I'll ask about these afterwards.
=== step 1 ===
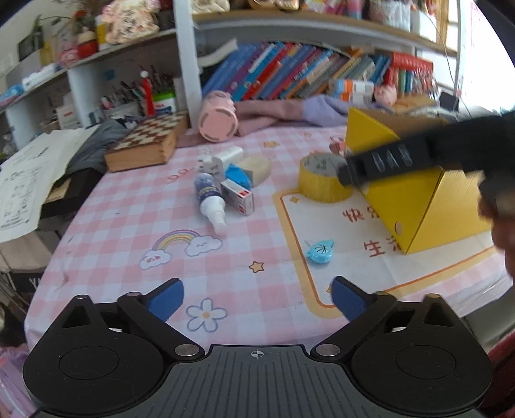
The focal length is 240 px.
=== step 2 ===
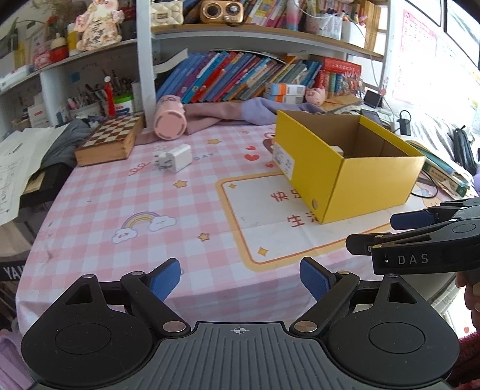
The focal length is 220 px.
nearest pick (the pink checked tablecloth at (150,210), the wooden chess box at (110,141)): pink checked tablecloth
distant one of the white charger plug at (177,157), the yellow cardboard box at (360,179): white charger plug
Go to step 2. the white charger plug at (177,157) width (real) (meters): 0.046
